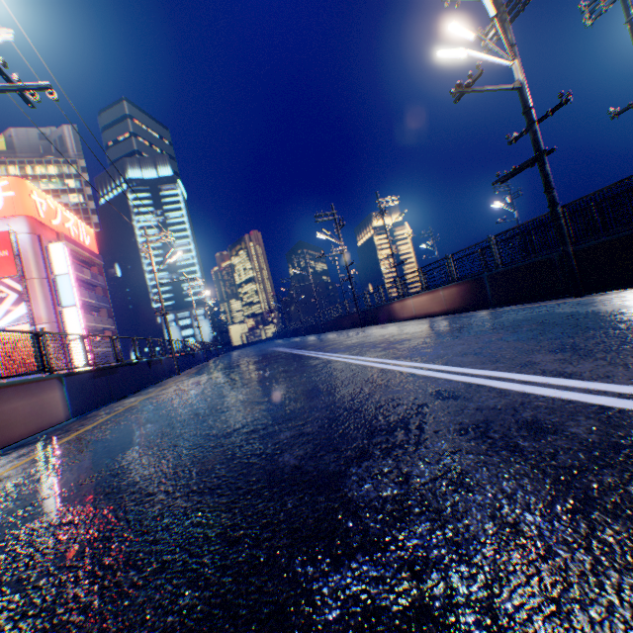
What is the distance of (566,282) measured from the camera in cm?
923

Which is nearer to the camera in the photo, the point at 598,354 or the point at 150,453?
the point at 598,354

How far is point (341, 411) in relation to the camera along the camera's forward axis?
3.26 metres

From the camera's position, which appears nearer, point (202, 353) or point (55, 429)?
point (55, 429)

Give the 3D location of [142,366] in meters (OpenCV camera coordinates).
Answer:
(-8.52, 2.45, 15.54)

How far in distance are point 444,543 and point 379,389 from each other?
2.64 metres

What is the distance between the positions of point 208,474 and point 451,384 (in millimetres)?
2448

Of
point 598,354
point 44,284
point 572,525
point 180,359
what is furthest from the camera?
point 44,284

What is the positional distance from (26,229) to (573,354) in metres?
42.6

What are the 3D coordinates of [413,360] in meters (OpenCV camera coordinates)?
(1.59, 0.72, 5.17)

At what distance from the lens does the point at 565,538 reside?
1.09 meters

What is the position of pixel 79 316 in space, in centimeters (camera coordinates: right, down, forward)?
(-2458, 5, 3284)

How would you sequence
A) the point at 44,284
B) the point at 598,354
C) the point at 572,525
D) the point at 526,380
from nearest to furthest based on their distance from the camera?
1. the point at 572,525
2. the point at 526,380
3. the point at 598,354
4. the point at 44,284

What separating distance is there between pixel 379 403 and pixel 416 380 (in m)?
0.81

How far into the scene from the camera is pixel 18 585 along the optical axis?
161 centimetres

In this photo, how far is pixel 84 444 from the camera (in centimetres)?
489

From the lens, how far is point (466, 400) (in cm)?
271

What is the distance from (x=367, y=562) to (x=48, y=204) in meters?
47.2

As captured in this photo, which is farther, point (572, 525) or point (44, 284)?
point (44, 284)

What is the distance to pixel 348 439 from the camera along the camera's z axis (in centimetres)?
246

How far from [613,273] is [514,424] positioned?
29.1 ft

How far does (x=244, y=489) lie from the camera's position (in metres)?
2.06

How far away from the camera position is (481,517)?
4.22 ft
